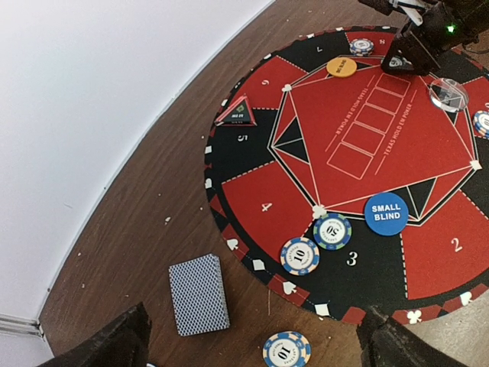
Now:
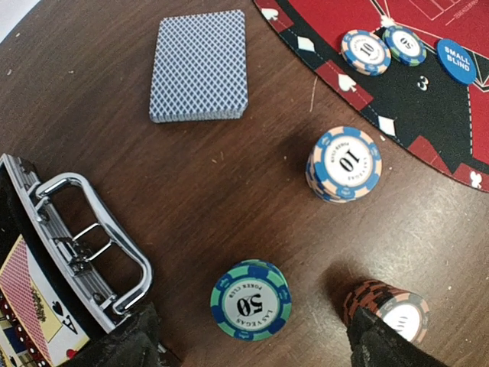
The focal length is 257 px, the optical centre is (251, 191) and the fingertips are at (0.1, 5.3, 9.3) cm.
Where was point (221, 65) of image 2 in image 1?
[210, 297]
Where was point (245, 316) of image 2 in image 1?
out of view
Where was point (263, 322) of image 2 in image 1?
out of view
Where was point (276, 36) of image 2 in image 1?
[239, 263]
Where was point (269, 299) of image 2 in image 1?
out of view
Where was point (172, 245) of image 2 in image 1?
out of view
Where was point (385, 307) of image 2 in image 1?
out of view
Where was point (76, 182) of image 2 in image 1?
out of view
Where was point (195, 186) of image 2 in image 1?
out of view
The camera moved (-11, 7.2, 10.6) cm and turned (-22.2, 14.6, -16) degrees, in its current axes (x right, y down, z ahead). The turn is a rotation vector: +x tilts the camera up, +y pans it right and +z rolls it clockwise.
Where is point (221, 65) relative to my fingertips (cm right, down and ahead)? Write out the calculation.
Match in image 1: (210, 297)
Lens distortion: too large to triangulate
Estimated depth ≈ 15.2 cm
Right of the camera ≈ -2.0 cm
Down from the camera ≈ -8.1 cm
From the fingertips = (right, down, depth) − fingertips = (-2.0, -8.1, 15.2) − (0.1, 5.3, 9.3) = (-2.1, -13.4, 5.9) cm
Between the fingers? no
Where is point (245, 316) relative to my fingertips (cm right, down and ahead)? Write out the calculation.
Match in image 1: out of view, so can't triangulate
Estimated depth ≈ 11.7 cm
Right of the camera ≈ -0.3 cm
Down from the camera ≈ 6.1 cm
From the fingertips = (right, down, depth) − fingertips = (-0.3, 6.1, 11.7) − (0.1, 5.3, 9.3) = (-0.4, 0.8, 2.4) cm
Between the fingers? no
